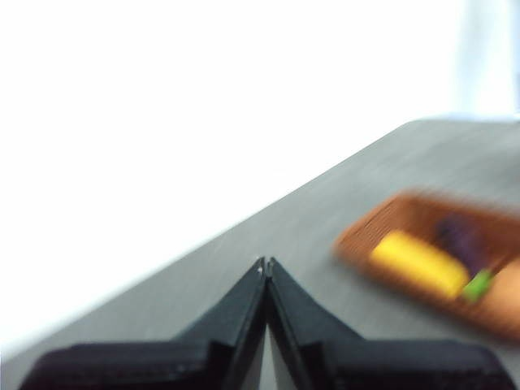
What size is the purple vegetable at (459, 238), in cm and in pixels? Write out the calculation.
True span ≈ 8.9 cm
Opposite edges: (443, 219), (484, 267)
Apparent span = √((484 − 443)² + (267 − 219)²) = 63 px
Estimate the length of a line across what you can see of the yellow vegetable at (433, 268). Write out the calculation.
True span ≈ 12.8 cm
Opposite edges: (379, 243), (466, 284)
Apparent span = √((466 − 379)² + (284 − 243)²) = 96 px
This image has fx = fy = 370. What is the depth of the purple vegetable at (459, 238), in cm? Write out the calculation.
Depth = focal length × true span ÷ apparent span = 370 × 8.9 ÷ 63 = 52.3 cm
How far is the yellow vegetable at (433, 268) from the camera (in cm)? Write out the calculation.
Depth = focal length × true span ÷ apparent span = 370 × 12.8 ÷ 96 = 49.3 cm
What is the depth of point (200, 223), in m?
0.790
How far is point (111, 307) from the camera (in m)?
0.705
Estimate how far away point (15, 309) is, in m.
0.630
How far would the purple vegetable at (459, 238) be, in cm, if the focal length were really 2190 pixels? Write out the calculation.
Depth = focal length × true span ÷ apparent span = 2190 × 8.9 ÷ 63 = 309.4 cm
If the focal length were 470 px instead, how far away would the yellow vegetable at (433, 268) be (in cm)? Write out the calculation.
Depth = focal length × true span ÷ apparent span = 470 × 12.8 ÷ 96 = 62.7 cm
